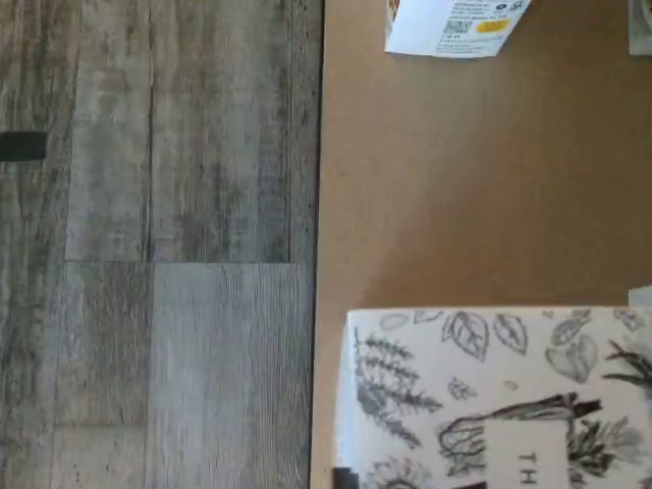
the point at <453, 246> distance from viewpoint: 31 centimeters
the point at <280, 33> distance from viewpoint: 40 centimeters
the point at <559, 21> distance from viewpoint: 32 centimeters
